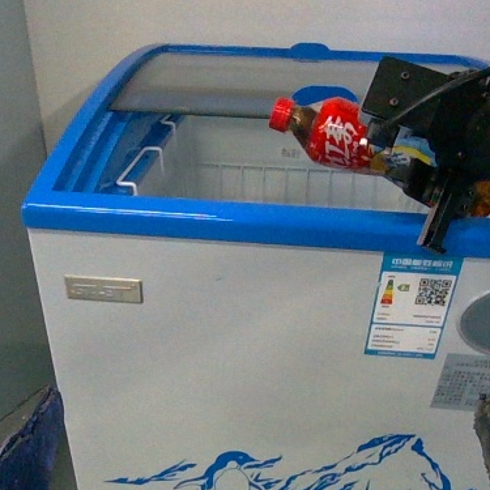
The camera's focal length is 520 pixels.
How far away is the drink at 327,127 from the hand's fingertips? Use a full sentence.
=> From the end effector fingertips to the drink at 327,127 it is 31.2 centimeters.
